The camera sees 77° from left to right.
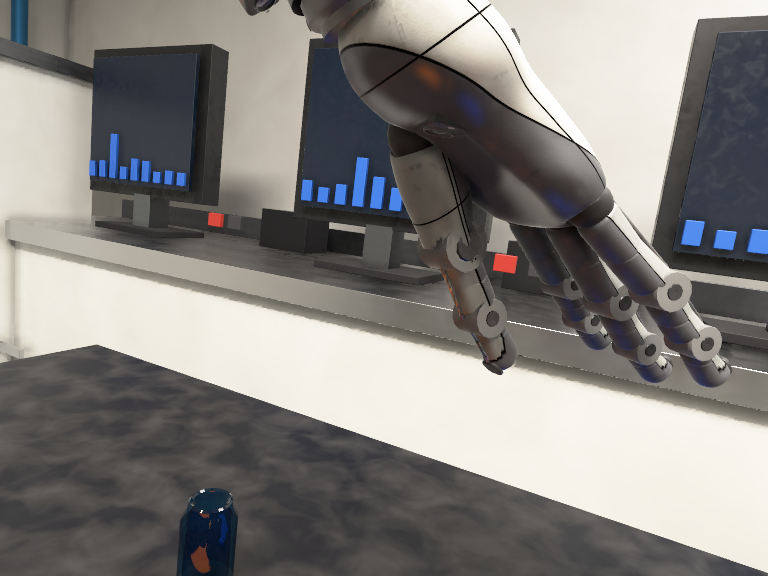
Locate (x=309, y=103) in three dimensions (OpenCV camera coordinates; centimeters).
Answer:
(-19.9, -49.2, 128.4)

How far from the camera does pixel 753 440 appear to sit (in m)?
0.774

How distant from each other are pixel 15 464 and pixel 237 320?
805 mm

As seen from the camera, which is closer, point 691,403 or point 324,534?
point 324,534

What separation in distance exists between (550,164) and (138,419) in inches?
20.81

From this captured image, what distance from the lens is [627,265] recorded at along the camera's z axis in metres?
0.185

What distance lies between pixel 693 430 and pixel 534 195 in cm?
83.2

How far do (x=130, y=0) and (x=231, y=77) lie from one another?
789 mm

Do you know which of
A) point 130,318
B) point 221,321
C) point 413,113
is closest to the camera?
point 413,113

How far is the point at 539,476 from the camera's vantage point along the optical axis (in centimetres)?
92.6

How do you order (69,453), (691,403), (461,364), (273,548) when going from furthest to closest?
(461,364)
(691,403)
(69,453)
(273,548)

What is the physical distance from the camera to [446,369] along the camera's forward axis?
39.00 inches

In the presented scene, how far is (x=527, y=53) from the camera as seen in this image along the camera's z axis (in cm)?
161.5

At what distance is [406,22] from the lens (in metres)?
0.137

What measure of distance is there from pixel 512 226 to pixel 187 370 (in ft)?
4.157

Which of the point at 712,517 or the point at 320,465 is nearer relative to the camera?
the point at 320,465

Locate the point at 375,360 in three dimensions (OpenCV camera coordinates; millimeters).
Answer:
(-19, 160, 1061)

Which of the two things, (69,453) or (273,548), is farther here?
(69,453)

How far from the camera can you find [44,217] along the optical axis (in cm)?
168.9

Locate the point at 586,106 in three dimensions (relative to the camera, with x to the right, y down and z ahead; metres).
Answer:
(0.653, -0.585, 1.551)

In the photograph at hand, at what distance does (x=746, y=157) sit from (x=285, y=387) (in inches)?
42.11

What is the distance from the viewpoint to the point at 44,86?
161.8 cm

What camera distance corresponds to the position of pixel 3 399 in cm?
54.0
